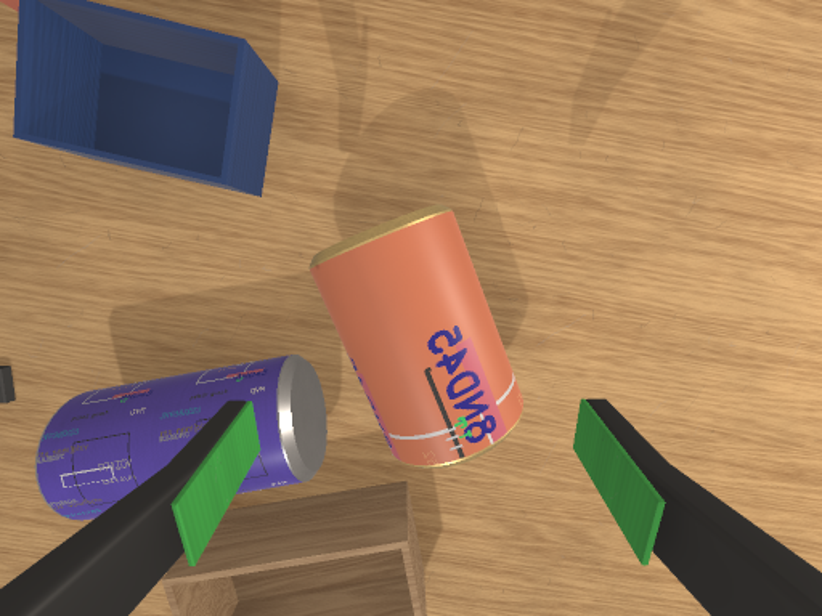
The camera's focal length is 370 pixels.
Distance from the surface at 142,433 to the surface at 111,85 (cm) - 18 cm
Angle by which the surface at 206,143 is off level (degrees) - 0°
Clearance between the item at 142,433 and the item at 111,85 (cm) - 9 cm
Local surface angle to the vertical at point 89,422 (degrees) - 42°
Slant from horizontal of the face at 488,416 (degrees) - 26°
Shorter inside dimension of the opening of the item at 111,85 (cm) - 6 cm
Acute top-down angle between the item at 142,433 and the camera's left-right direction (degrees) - 10°
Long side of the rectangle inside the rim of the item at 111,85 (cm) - 9 cm
